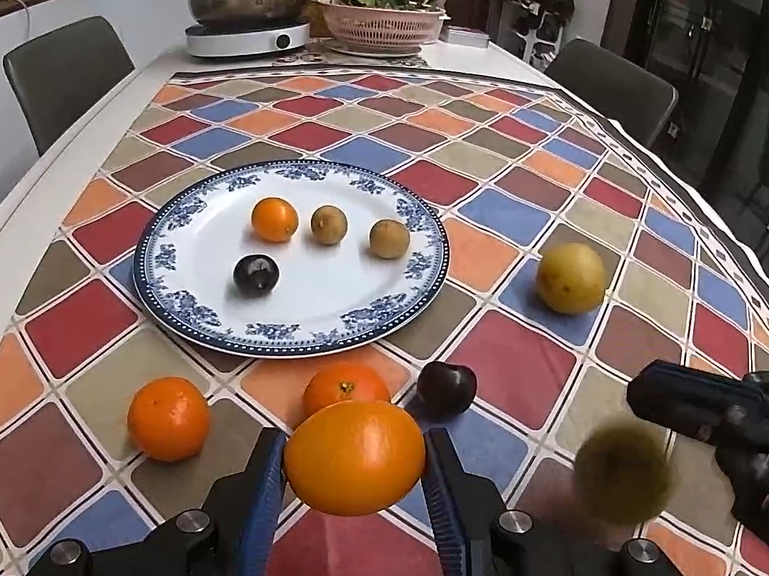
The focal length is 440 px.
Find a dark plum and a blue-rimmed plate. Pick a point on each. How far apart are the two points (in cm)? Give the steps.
Dark plum: at (256, 274), depth ≈ 25.6 cm
Blue-rimmed plate: at (187, 301), depth ≈ 25.4 cm
Difference across the image ≈ 4.6 cm
Depth difference = 25.6 - 25.4 = 0.2 cm
Total distance = √(difference across the image² + depth difference²) = √(4.6² + 0.2²) = 4.6 cm
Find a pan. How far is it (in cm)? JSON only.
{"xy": [249, 4], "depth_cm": 60.9}
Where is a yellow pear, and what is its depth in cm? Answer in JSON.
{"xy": [569, 278], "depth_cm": 25.0}
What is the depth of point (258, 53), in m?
0.663
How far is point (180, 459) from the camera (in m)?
0.184
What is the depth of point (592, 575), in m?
0.064
